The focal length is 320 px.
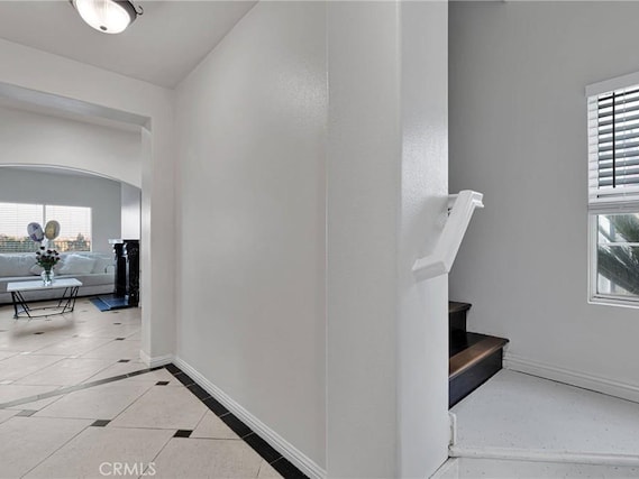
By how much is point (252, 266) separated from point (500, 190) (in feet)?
5.77

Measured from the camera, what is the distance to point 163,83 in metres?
3.15

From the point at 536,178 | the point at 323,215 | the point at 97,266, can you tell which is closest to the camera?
the point at 323,215

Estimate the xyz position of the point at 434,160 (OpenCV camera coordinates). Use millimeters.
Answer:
(414, -283, 1157)

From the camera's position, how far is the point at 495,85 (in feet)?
7.30

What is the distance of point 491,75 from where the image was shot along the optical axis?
88.6 inches

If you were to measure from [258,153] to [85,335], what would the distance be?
3835 mm

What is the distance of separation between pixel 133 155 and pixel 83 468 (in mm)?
5013

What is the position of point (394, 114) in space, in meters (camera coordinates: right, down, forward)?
(0.24, -0.40, 1.03)

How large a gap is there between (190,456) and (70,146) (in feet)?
16.9

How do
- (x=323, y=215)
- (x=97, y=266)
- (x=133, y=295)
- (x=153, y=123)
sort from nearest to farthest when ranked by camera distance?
1. (x=323, y=215)
2. (x=153, y=123)
3. (x=133, y=295)
4. (x=97, y=266)

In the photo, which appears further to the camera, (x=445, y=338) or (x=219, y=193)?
(x=219, y=193)

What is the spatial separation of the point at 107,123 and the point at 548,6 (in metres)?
5.75

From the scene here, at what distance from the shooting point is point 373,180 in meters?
1.10

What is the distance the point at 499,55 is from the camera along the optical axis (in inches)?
87.3

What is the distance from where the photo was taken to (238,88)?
2258 millimetres

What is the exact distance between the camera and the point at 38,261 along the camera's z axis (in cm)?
552

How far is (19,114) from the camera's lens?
462 centimetres

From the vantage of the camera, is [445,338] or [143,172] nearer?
[445,338]

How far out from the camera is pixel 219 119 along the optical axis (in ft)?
8.15

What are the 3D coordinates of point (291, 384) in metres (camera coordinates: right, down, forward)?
(-0.15, 0.78, 1.75)

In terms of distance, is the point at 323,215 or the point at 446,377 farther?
the point at 323,215

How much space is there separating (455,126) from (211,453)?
2731 mm
